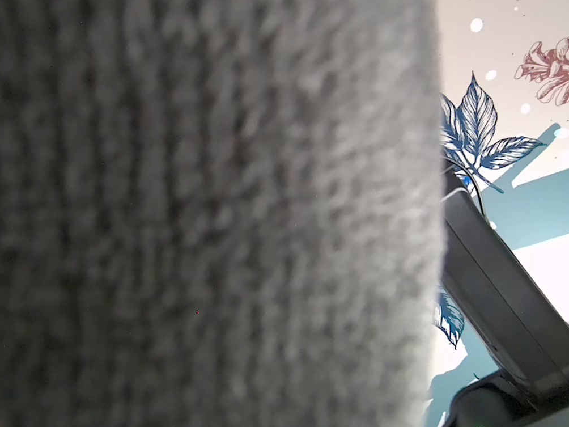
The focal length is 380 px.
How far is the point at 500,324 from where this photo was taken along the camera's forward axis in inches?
12.85

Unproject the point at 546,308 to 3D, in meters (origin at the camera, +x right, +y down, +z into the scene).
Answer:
(0.184, 0.066, 0.327)

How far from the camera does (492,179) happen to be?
2.131ft

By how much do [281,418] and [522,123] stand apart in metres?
0.690

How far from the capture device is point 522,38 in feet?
2.094

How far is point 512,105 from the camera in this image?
64.3 cm

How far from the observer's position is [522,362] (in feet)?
1.063

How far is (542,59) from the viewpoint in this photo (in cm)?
64.0

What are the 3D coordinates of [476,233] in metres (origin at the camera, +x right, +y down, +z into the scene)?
(0.138, 0.015, 0.327)

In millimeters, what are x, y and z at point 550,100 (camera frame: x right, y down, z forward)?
(362, -149, 644)

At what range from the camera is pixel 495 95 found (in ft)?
2.105

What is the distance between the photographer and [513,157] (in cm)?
64.7

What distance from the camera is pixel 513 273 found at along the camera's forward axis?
0.327 meters
